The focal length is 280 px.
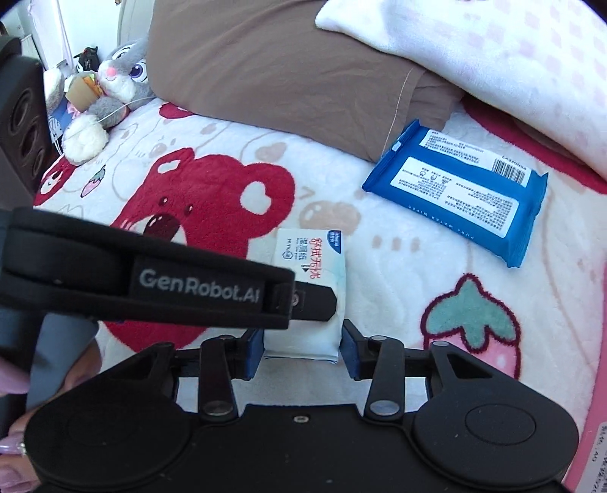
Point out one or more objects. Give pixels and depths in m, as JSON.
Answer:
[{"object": "plush rabbit", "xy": [114, 82], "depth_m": 0.450}]

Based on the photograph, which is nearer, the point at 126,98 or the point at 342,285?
the point at 342,285

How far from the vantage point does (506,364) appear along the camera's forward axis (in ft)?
0.373

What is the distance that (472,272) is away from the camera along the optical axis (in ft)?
0.490

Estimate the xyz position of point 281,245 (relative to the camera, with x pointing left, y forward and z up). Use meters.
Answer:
(0.011, 0.159, 0.010)

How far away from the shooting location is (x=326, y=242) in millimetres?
158

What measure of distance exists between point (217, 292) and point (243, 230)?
0.159 meters

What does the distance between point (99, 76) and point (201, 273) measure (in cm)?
73.1

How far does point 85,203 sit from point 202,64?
28.5cm

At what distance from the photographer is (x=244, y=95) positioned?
0.287 metres

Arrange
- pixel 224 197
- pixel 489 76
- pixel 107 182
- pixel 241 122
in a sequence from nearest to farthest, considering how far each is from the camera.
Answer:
pixel 489 76 → pixel 224 197 → pixel 241 122 → pixel 107 182

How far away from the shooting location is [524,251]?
5.12 inches

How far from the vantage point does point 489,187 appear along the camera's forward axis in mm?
152

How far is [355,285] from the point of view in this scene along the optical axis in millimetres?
170

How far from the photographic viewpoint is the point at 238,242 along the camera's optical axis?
0.707ft

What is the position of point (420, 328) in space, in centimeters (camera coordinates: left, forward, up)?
(-6.6, 14.3, -3.6)

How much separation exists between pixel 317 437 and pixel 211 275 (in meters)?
0.044

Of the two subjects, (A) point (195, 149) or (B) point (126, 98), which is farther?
(B) point (126, 98)
